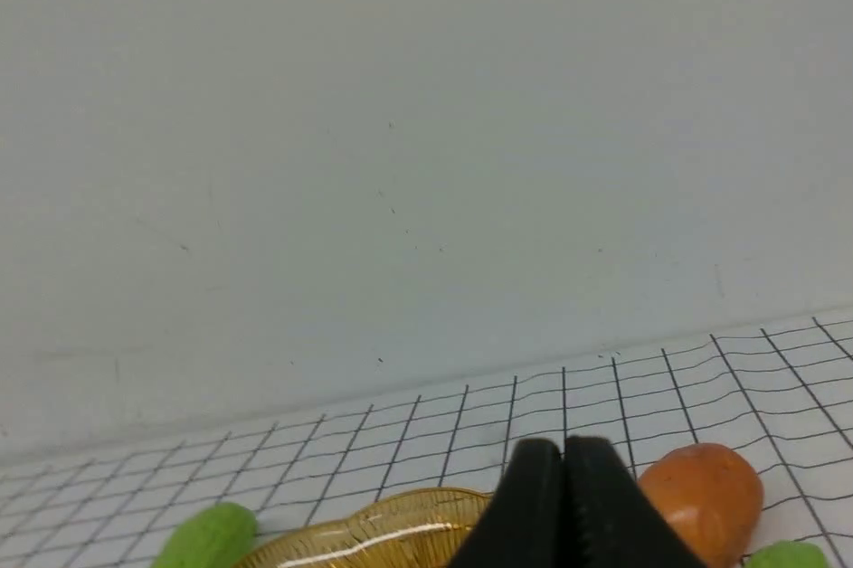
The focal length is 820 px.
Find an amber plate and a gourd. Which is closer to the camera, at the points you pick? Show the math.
Amber plate: pixel (372, 554), depth ≈ 49.8 cm
Gourd: pixel (702, 487), depth ≈ 43.4 cm
Compare the depths: 43.4 < 49.8
Closer: gourd
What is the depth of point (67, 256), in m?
0.783
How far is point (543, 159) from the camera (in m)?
0.755
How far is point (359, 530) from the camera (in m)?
0.505
